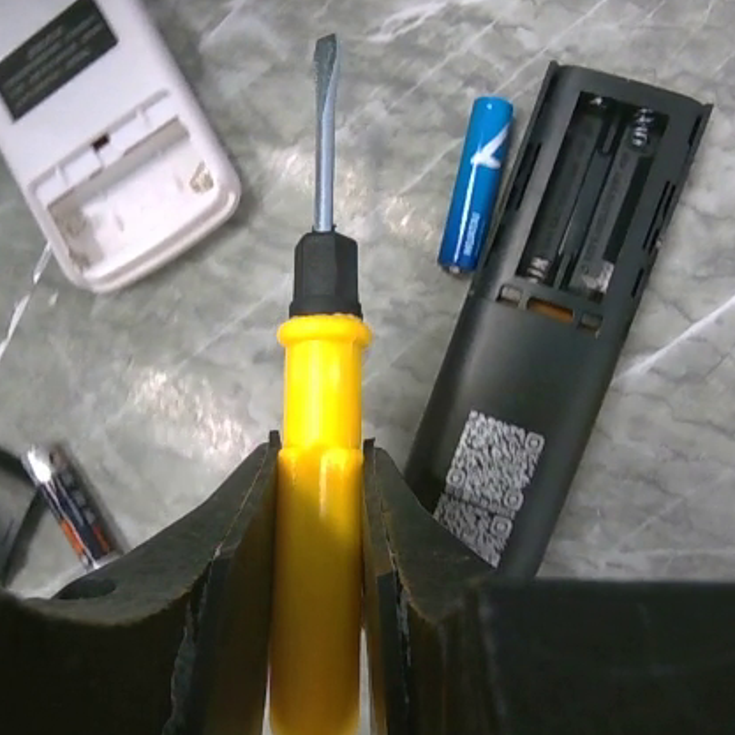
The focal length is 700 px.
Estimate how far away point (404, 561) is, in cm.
8.6
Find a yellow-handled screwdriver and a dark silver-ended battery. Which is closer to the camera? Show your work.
Yellow-handled screwdriver: pixel (319, 487), depth ≈ 12.5 cm
Dark silver-ended battery: pixel (73, 512), depth ≈ 19.8 cm
Comparison: 12.5 < 19.8
Answer: yellow-handled screwdriver
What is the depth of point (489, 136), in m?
0.17
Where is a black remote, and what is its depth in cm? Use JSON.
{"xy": [563, 309], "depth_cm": 16.8}
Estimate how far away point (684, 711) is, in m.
0.03
